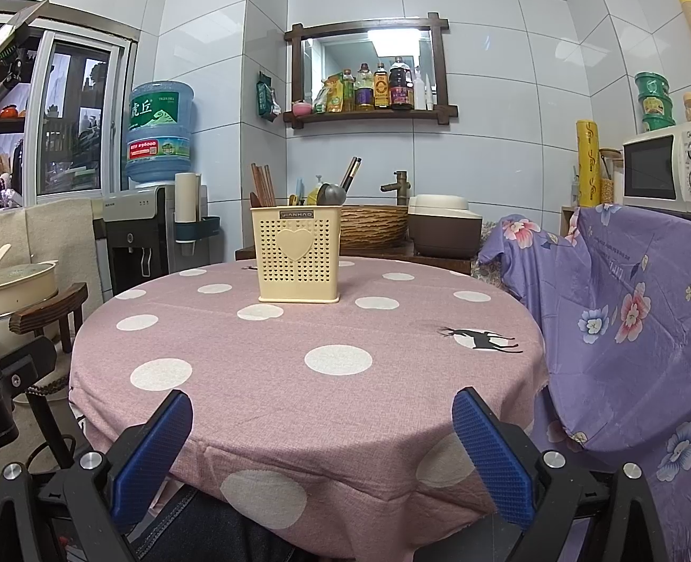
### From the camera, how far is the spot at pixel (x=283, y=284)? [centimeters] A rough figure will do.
Approximately 52 centimeters.

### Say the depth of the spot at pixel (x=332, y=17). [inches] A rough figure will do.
It's about 49 inches away.

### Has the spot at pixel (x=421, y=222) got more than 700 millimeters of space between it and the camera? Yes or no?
yes

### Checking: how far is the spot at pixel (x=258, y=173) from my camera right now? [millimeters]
About 546 millimeters.

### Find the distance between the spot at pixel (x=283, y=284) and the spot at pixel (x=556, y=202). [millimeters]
1310 millimeters or so.

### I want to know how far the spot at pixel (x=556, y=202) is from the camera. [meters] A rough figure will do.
That's 1.22 meters.

